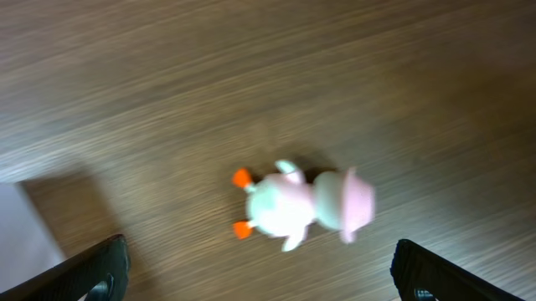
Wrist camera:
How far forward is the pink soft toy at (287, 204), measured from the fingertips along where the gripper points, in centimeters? 10.9 centimeters
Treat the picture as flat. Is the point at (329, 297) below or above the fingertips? Below
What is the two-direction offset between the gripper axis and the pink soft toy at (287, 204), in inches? Right: 0.7 inches, down: 2.3 inches
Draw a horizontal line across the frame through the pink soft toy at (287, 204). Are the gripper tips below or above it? Below
